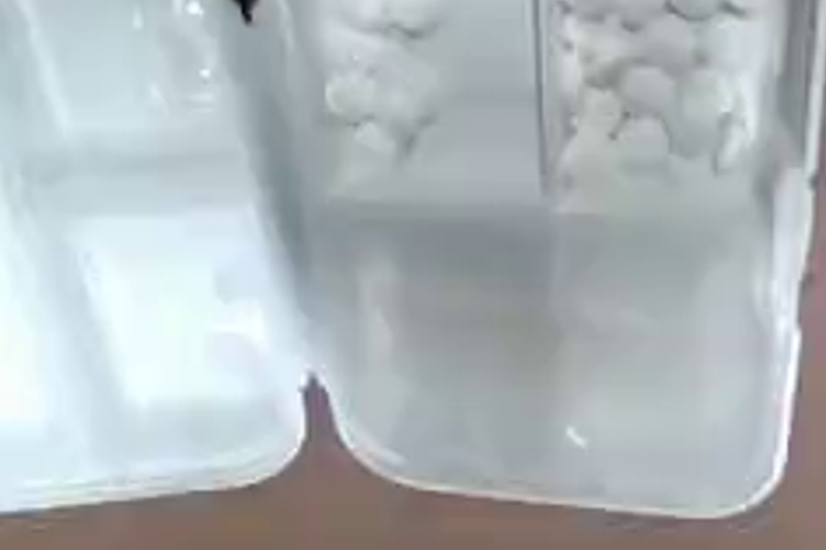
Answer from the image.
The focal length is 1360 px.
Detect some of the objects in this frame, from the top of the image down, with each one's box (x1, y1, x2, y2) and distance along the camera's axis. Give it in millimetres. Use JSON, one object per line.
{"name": "white pill", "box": [637, 14, 700, 74], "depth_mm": 180}
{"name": "white pill", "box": [704, 14, 777, 81], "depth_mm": 179}
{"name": "white pill", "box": [620, 63, 679, 116], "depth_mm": 185}
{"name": "white pill", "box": [322, 67, 382, 123], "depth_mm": 189}
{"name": "white pill", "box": [574, 88, 626, 133], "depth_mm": 187}
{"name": "white pill", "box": [612, 116, 672, 168], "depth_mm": 189}

